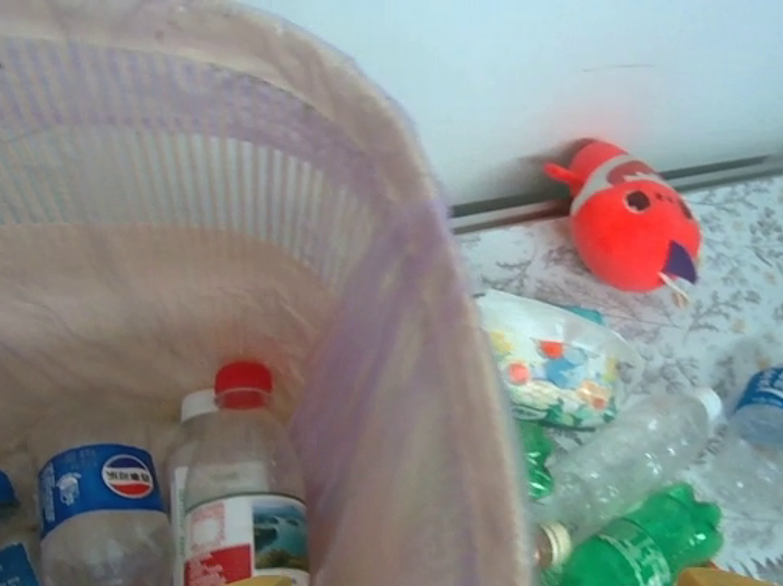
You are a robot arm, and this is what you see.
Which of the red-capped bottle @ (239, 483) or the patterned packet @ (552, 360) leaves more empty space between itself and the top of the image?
The red-capped bottle.
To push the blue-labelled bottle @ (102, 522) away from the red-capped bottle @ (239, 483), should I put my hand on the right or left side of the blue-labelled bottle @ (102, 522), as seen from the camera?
Right.
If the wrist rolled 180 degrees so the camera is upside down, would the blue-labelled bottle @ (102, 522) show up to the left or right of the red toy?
Right.
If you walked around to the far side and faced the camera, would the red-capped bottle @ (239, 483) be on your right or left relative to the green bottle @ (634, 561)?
Right.
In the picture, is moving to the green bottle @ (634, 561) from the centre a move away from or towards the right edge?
Towards.
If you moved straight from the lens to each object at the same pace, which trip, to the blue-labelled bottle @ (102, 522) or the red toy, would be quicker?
The blue-labelled bottle.
